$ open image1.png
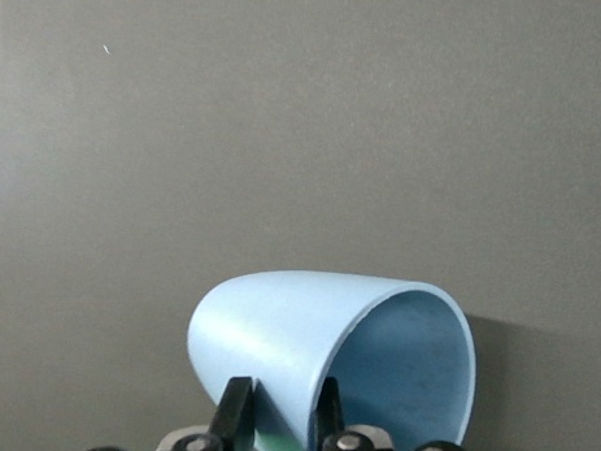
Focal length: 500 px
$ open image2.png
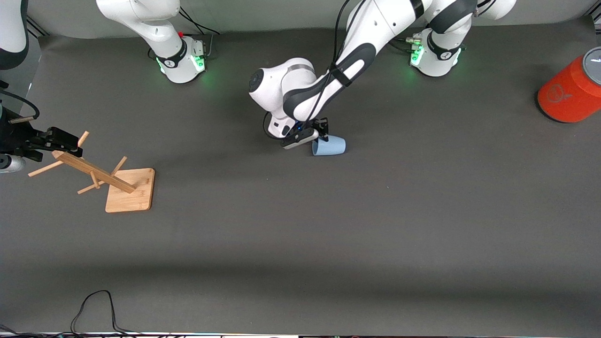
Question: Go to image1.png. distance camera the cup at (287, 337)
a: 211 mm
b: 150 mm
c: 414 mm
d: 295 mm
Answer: b

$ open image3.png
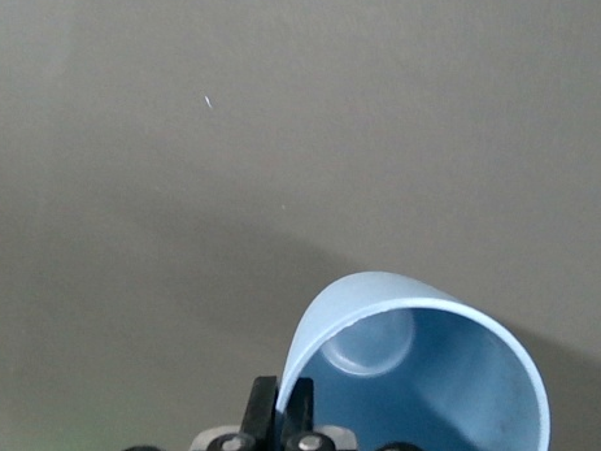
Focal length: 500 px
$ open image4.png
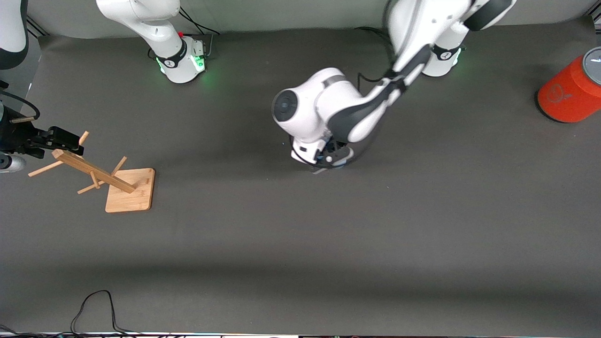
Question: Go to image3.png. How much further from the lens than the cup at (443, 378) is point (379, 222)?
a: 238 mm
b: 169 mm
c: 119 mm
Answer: c

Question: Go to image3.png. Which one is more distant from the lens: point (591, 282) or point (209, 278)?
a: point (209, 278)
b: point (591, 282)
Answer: a

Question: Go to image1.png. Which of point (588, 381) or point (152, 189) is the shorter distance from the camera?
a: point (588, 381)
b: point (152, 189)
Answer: a

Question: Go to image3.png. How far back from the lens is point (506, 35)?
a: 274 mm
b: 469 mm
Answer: a

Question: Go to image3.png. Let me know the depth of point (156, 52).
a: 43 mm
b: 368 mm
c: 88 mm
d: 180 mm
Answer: b

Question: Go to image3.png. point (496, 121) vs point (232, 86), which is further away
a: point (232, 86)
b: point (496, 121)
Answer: a

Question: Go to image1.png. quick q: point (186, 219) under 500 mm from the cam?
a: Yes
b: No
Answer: a

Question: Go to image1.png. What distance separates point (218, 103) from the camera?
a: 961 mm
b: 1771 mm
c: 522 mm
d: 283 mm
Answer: d

